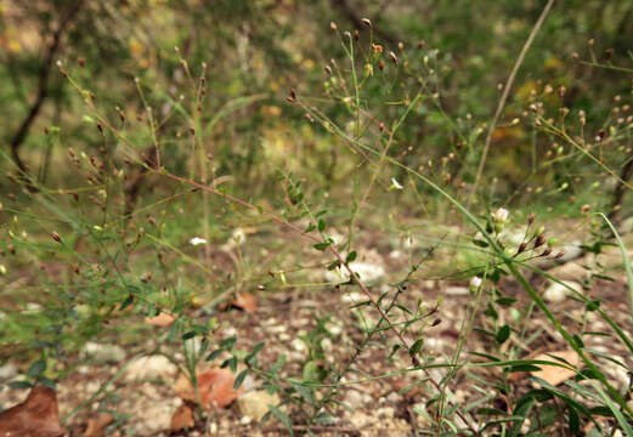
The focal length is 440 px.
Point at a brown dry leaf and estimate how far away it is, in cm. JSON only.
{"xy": [209, 389], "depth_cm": 40.4}
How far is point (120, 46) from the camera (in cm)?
75.5
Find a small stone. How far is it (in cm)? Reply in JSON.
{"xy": [359, 270], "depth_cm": 52.1}
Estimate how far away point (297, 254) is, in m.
0.640
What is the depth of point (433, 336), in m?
0.466
